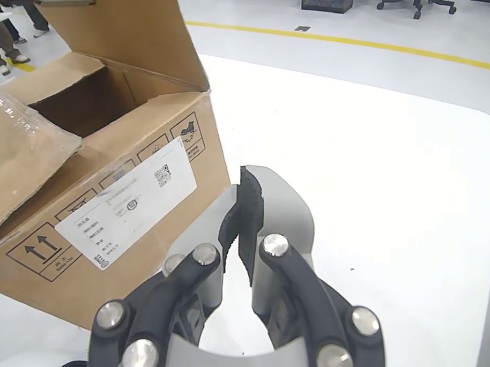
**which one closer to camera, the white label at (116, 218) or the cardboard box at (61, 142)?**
The cardboard box.

